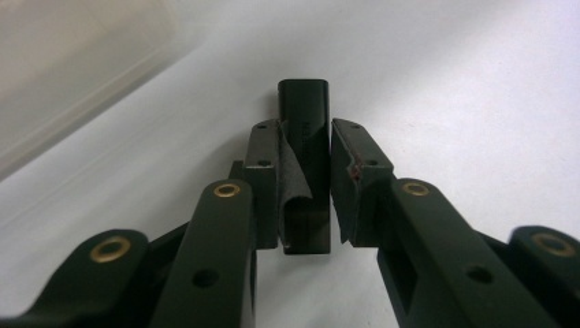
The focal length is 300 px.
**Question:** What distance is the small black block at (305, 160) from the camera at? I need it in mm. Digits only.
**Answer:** 96

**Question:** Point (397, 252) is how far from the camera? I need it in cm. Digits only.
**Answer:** 7.6

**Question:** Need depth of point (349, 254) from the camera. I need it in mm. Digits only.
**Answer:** 111

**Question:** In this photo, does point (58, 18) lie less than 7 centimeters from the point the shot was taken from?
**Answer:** No.

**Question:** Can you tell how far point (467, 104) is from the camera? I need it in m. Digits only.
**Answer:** 0.125

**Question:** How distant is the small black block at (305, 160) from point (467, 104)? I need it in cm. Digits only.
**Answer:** 8.0

